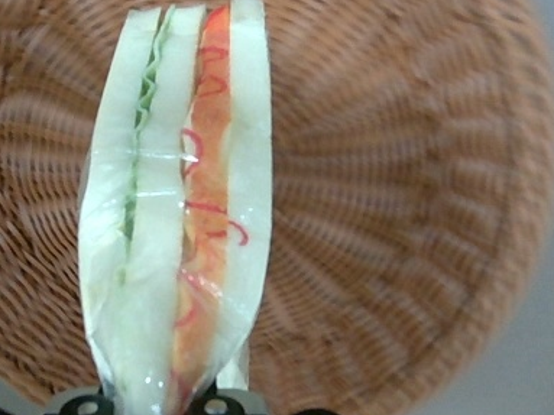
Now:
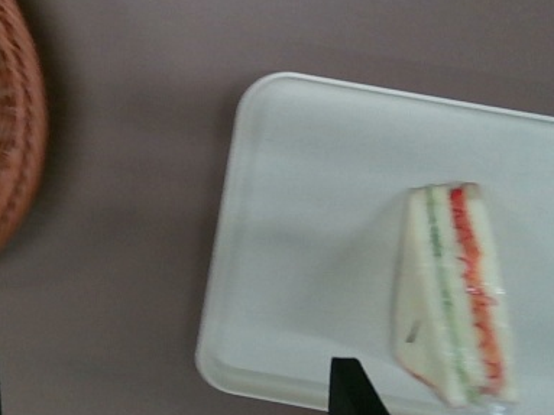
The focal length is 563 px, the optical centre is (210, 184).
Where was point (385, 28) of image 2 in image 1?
out of view
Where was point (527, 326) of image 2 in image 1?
out of view
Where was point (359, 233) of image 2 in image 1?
out of view
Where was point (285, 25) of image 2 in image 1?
out of view
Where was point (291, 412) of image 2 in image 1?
out of view
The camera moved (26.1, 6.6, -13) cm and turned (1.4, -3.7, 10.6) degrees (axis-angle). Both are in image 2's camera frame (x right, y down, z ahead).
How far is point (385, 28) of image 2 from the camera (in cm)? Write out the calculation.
Same point in image 1: out of view, so can't triangulate
Estimated depth ≈ 37.2 cm
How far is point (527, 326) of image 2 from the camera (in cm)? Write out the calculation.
Same point in image 1: out of view, so can't triangulate
Estimated depth ≈ 42.6 cm
